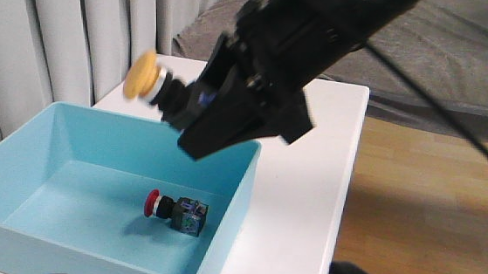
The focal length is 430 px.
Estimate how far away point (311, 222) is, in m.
0.552
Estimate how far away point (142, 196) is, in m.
0.576
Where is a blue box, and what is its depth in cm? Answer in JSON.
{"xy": [50, 202], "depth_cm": 56.0}
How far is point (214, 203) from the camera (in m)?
0.569
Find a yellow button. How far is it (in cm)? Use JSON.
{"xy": [141, 78], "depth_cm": 30.1}
